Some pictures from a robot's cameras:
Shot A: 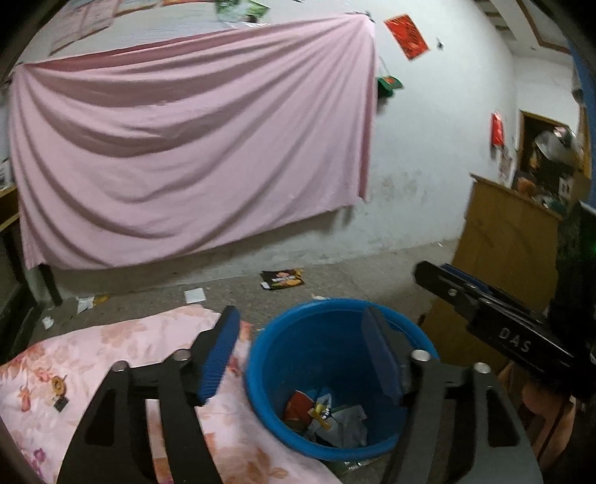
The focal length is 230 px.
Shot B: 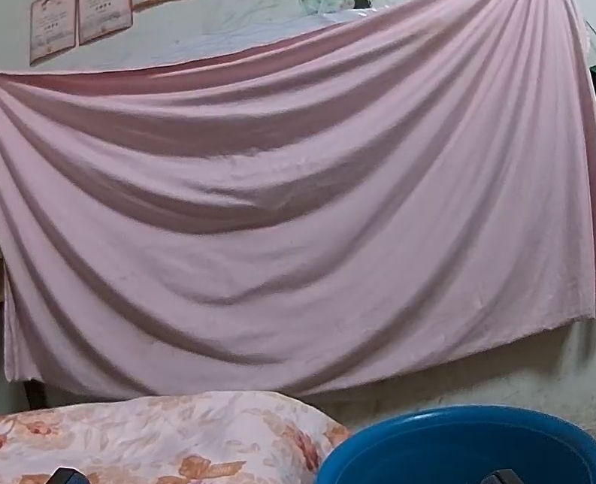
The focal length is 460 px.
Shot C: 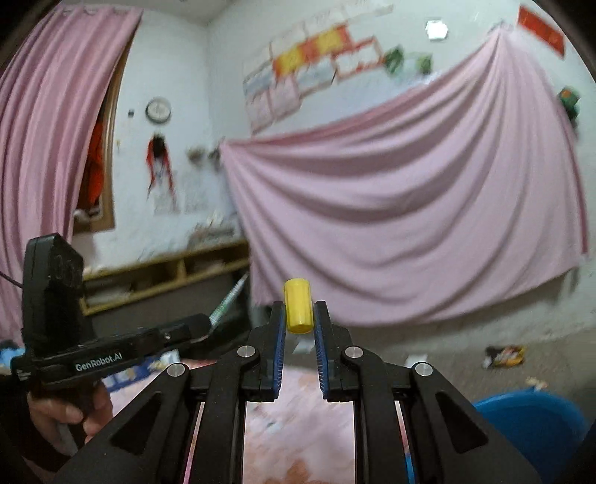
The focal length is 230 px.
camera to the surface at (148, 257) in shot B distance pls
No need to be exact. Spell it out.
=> one hundred twenty-two centimetres
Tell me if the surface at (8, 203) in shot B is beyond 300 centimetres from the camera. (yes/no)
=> no
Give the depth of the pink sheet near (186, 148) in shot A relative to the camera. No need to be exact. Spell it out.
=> seventy-six centimetres
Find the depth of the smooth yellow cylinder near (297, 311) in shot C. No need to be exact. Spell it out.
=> eleven centimetres
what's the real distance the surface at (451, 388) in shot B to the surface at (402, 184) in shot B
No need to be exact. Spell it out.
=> fifty-eight centimetres
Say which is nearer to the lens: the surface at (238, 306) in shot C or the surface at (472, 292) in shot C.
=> the surface at (472, 292) in shot C
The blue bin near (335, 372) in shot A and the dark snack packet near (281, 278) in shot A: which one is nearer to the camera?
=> the blue bin
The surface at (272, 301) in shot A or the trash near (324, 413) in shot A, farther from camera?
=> the surface at (272, 301) in shot A
